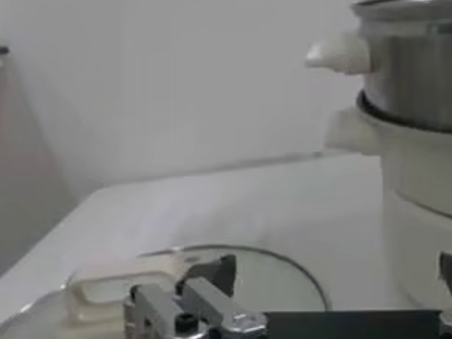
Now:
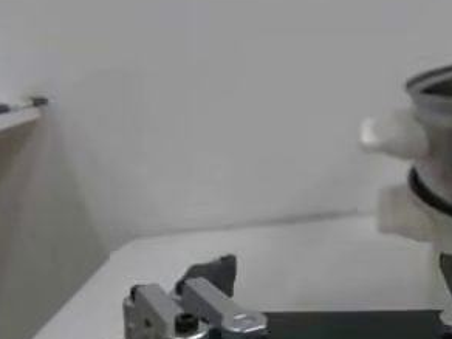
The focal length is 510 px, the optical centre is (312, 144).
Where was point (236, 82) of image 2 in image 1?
[199, 25]
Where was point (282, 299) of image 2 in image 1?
[248, 237]
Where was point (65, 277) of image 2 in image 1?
[37, 227]
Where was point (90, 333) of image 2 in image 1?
[57, 269]
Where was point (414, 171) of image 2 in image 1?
[362, 93]
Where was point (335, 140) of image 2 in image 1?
[301, 81]
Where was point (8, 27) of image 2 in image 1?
out of view
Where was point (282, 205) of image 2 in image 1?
[251, 148]
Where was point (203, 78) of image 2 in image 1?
[166, 21]
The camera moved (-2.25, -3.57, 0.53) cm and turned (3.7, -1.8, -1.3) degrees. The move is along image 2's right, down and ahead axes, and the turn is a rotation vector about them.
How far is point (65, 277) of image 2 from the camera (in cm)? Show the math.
In image 1: (37, 227)
Lens distortion: small
Corrected for the turn = (37, 227) rotated by (-3.7, 1.8, 1.3) degrees = (52, 253)
Parallax in y = 253 - 277 = -24 px
Pixels from centre = 253 - 144 = 109 px
Depth = (focal length * move down - pixels from centre * move ahead) / parallax = (510 * (-3.57) - 109 * 0.53) / (-24) = (-1820.7 - 57.77) / (-24) = -1878.47 / (-24) = 78.3 cm
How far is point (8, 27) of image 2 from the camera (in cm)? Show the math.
In image 1: out of view, so can't triangulate
Estimated depth: about 69.3 cm
